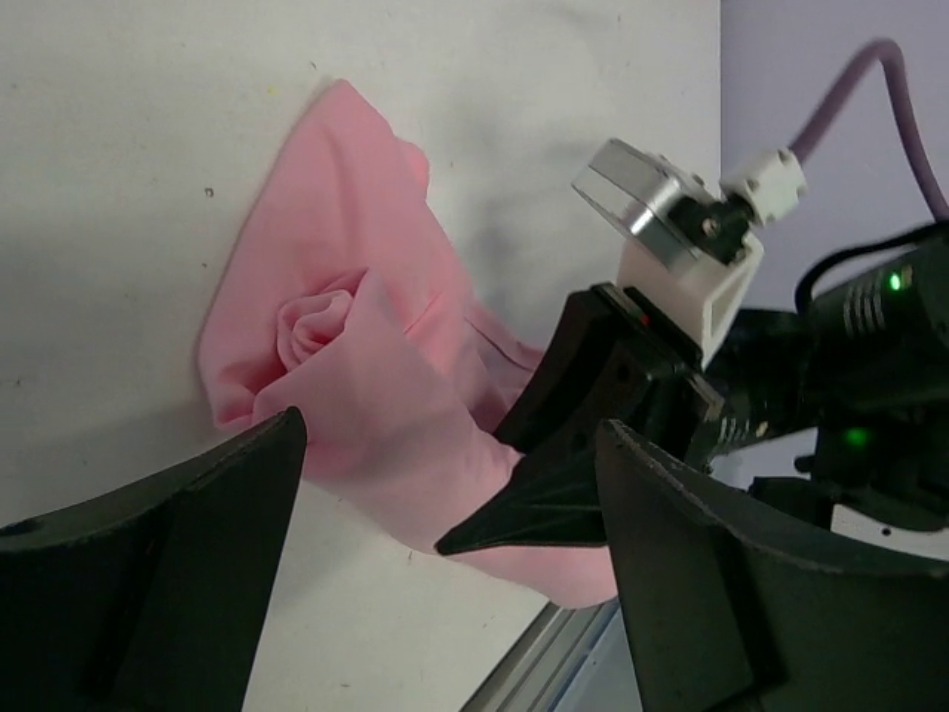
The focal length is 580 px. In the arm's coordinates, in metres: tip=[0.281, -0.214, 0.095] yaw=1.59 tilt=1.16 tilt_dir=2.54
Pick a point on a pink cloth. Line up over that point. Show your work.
Pink cloth: pixel (347, 318)
Spot straight below the gripper: (294, 407)
Offset right in the picture ≈ 0.016 m
Offset up in the picture ≈ 0.029 m
Picture right, in the arm's axes = (cos(yaw), sin(yaw)) = (cos(1.59), sin(1.59)) = (-0.019, 1.000)
Picture up, in the arm's axes = (-sin(yaw), cos(yaw)) = (-1.000, -0.019)
Move = offset right × picture right + offset up × picture up = 0.016 × (-0.019, 1.000) + 0.029 × (-1.000, -0.019) = (-0.029, 0.015) m
Goal = tip + move = (0.281, -0.214) + (-0.029, 0.015) = (0.252, -0.199) m
Length of the move = √((-0.029)² + 0.015²) = 0.033 m
Lined up already (within 0.02 m)? 0.033 ≥ 0.02, so no
